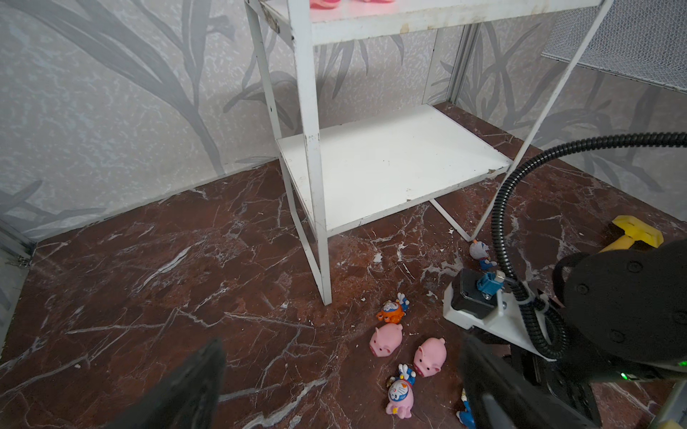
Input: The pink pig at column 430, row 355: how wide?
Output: approx. 4.0 cm
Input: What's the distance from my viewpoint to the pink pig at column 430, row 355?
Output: approx. 30.7 cm
